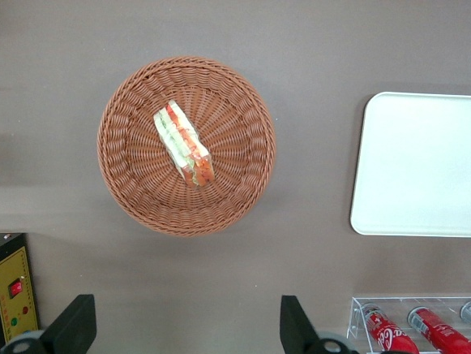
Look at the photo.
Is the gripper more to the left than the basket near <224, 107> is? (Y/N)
Y.
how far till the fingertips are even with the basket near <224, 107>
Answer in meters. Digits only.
0.415
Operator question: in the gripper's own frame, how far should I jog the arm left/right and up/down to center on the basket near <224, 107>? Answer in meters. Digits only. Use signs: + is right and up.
0.034, 0.145
